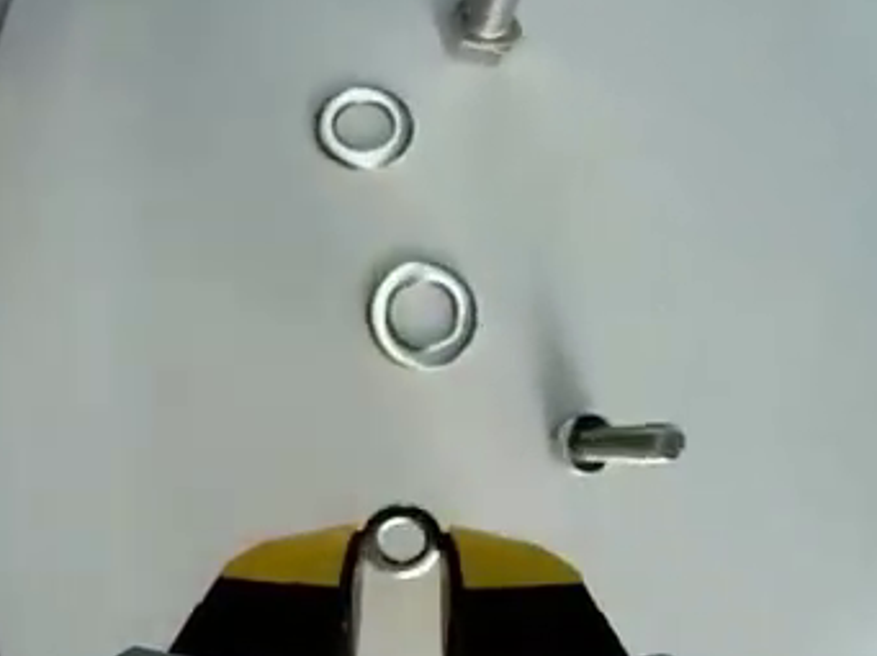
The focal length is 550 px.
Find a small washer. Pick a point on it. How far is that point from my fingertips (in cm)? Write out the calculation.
Where the fingertips would meet: at (395, 543), depth ~ 12.5 cm
Small washer: at (361, 96), depth ~ 19.3 cm
Forward = object depth - fingertip depth = 19.3 - 12.5 = 6.8 cm
Right of the fingertips ~ -1.1 cm
Down from the fingertips ~ -13.5 cm
Total distance = sqrt(forward**2 + right**2 + down**2) = sqrt(6.8**2 + (-1.1)**2 + (-13.5)**2) = 15.2 cm
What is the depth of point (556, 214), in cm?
18.6
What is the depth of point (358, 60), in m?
0.200
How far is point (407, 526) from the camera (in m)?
0.128
